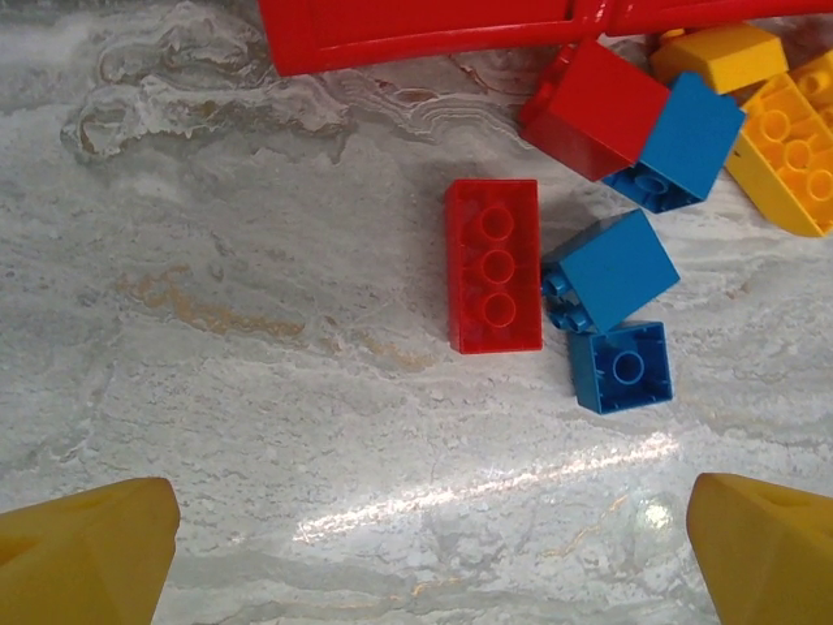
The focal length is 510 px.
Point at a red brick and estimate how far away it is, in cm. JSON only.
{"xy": [493, 266], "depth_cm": 19.2}
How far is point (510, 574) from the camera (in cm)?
21.7
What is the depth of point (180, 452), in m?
0.196
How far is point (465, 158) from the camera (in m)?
0.209
